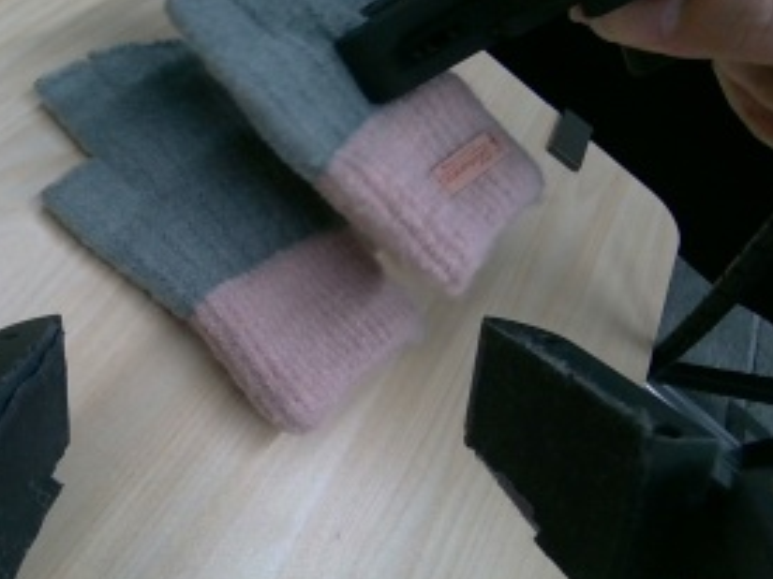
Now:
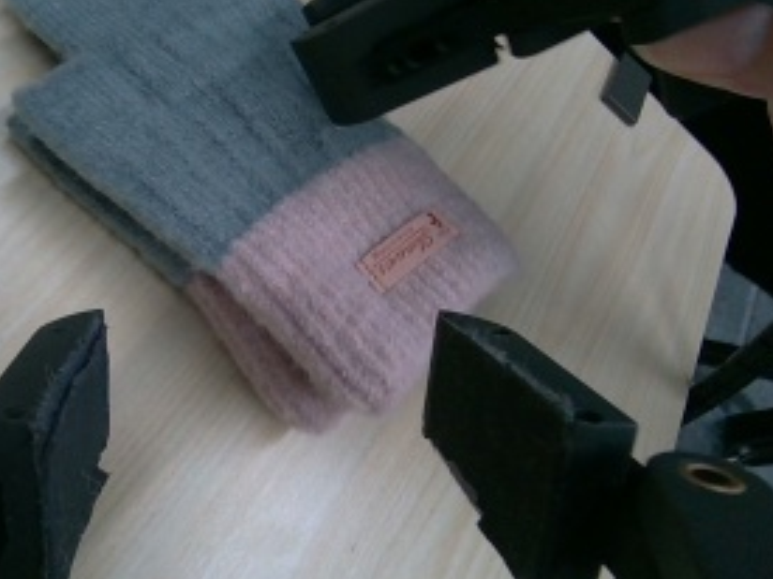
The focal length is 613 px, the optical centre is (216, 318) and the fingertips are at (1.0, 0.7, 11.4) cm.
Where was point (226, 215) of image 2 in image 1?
[199, 277]
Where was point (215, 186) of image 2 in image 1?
[191, 258]
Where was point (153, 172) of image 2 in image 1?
[143, 248]
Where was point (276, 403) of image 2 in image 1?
[267, 409]
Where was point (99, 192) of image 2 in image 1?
[106, 258]
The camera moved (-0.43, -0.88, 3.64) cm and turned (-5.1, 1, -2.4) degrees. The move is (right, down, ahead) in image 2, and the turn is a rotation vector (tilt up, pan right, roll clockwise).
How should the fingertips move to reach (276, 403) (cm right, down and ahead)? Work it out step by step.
In image 1: (267, 409)
Lens distortion: small
Corrected for the turn = (267, 409) rotated by (5.1, -1, 2.4) degrees = (253, 356)
Disparity in y = 356 - 403 = -47 px
Pixels from centre = 356 - 318 = 38 px
Depth = (focal length * move down - pixels from centre * move ahead) / disparity = (613 * (-0.88) - 38 * 3.64) / (-47) = (-539.44 - 138.32) / (-47) = -677.76 / (-47) = 14.4 cm
Right of the camera = (x - centre x) * depth / focal length = (276 - 216) * 14.4 / 613 = 1.4 cm
Down from the camera = (y - centre y) * depth / focal length = (403 - 318) * 14.4 / 613 = 2.0 cm
Offset = (right, down, depth) - fingertips = (1.4, 2.0, 14.4) - (1.0, 0.7, 11.4) = (0.4, 1.3, 3.0) cm
Between the fingers? no
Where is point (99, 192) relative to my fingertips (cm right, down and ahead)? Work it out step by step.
In image 1: (106, 258)
Lens distortion: small
Corrected for the turn = (106, 258) rotated by (5.1, -1, 2.4) degrees = (97, 197)
Disparity in y = 197 - 192 = 5 px, too small to triangulate
Estimated depth: about 16.3 cm
Right of the camera = (x - centre x) * depth / focal length = (99 - 216) * 16.3 / 613 = -3.1 cm
Down from the camera = (y - centre y) * depth / focal length = (192 - 318) * 16.3 / 613 = -3.4 cm
Offset = (right, down, depth) - fingertips = (-3.1, -3.4, 16.3) - (1.0, 0.7, 11.4) = (-4.1, -4.1, 4.9) cm
Between the fingers? no
